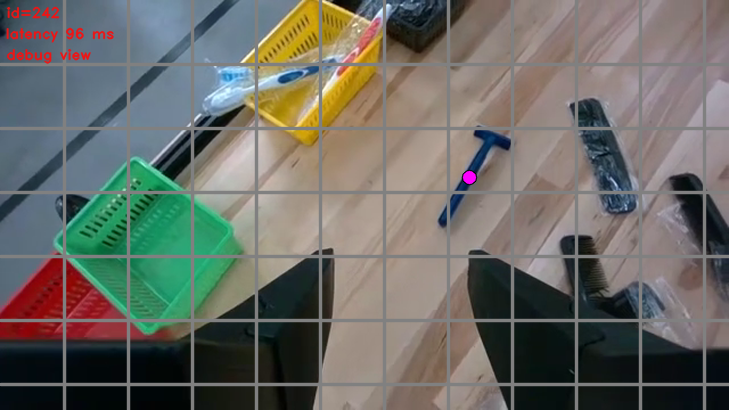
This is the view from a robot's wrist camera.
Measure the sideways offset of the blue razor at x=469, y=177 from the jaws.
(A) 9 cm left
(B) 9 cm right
B

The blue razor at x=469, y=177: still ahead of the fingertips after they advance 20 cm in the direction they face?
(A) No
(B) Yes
B

